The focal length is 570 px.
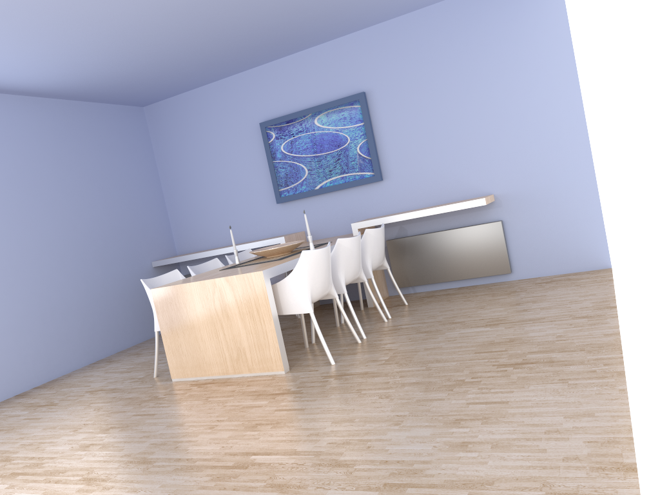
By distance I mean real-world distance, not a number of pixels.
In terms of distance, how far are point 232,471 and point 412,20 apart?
14.7 feet

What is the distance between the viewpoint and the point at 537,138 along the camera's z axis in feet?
16.9

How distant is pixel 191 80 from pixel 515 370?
4.75 m

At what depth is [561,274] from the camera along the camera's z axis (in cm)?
525

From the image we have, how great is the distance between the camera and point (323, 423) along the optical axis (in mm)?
2835

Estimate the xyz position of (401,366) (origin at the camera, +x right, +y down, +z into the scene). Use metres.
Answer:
(0.44, 0.73, 3.50)

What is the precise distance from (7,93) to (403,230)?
400 cm

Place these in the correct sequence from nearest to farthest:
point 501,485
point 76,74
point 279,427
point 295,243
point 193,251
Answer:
point 501,485 < point 279,427 < point 295,243 < point 76,74 < point 193,251

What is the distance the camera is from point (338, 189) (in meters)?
5.98

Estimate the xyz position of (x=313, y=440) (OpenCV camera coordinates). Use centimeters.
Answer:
(-8, 90, 265)

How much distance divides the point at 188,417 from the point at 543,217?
3592 millimetres

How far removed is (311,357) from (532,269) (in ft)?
7.95

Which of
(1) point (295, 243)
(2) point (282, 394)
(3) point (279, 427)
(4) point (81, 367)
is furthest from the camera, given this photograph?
(4) point (81, 367)

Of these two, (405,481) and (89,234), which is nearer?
(405,481)

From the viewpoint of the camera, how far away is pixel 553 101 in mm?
5054

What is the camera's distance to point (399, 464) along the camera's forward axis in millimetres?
2244

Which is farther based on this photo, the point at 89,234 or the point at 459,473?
the point at 89,234

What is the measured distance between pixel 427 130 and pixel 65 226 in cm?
371

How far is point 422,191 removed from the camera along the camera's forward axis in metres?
5.68

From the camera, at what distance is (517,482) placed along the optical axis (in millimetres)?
1939

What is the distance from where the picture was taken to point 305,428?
2816 mm

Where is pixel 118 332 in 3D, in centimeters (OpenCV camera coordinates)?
(-225, 91, 610)

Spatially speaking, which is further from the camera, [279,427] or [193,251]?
[193,251]
